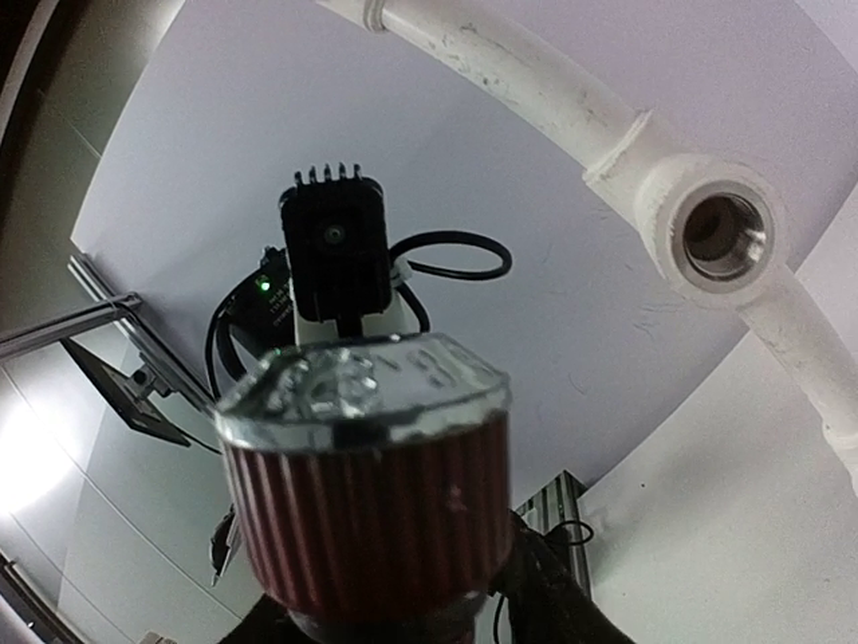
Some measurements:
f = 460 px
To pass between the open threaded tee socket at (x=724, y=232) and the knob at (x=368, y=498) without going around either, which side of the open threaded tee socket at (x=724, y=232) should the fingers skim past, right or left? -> Left.
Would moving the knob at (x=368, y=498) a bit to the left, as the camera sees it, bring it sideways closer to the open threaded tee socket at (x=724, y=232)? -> No.
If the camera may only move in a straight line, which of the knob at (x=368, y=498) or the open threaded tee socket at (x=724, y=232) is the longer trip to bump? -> The open threaded tee socket.
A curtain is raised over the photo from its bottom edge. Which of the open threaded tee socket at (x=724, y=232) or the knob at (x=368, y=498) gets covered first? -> The knob.
